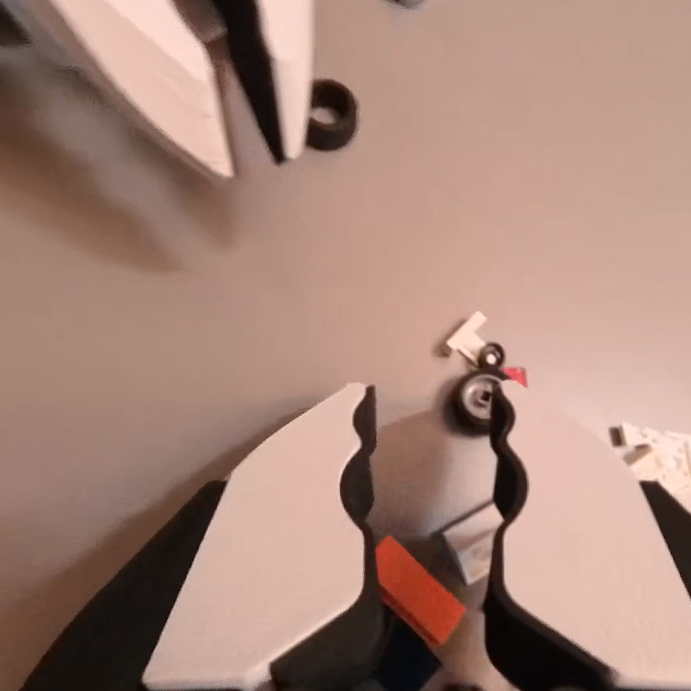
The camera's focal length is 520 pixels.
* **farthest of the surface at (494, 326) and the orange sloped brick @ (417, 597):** surface at (494, 326)
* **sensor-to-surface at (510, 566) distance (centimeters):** 6.9
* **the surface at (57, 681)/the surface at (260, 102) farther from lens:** surface at (260, 102)
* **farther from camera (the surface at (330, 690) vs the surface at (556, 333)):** surface at (556, 333)
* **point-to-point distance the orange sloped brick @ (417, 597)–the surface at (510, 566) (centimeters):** 7.9
